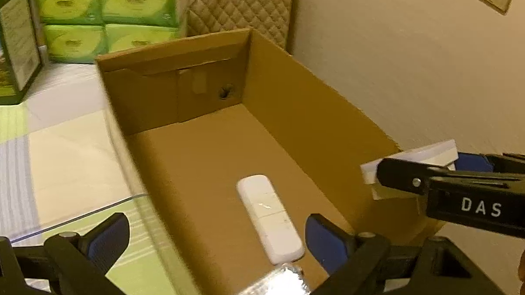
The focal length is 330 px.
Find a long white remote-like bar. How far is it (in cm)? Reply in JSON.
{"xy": [282, 244], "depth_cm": 31.4}
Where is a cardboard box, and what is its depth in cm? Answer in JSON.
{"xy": [208, 111], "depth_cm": 47.5}
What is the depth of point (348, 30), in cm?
77.8
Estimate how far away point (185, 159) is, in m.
0.413
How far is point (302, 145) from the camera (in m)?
0.399
